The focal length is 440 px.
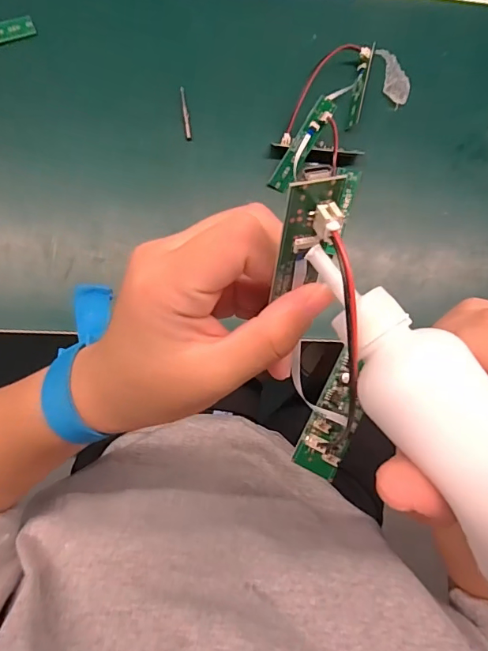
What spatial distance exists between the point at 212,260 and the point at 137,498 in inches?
8.51

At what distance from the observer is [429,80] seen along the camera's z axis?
0.43 metres

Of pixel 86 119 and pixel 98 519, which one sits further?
pixel 86 119

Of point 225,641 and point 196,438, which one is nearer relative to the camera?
point 225,641

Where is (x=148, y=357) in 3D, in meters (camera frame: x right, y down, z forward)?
(-0.036, 0.012, 0.163)

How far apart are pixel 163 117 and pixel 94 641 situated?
1.280ft

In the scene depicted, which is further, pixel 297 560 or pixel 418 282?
pixel 418 282

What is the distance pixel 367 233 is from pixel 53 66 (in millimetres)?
320

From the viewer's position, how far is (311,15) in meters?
0.42

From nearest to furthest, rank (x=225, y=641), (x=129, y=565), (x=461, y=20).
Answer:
(x=225, y=641)
(x=129, y=565)
(x=461, y=20)

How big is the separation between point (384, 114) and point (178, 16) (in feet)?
0.70

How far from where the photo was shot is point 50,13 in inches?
15.59

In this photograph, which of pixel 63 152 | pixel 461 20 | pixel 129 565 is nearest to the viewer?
pixel 129 565

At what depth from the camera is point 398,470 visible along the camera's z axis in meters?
0.12

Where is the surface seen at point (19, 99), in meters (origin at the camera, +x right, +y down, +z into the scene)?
(-0.197, -0.199, 0.386)

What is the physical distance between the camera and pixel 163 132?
40.1 cm

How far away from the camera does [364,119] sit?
419mm

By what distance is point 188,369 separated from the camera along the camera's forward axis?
0.16 m

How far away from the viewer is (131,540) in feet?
0.81

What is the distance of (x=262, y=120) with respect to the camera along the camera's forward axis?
410 mm

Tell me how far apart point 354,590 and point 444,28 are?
506 millimetres

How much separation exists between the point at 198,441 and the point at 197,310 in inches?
11.70

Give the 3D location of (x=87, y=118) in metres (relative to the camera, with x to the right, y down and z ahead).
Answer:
(-0.141, -0.186, 0.396)
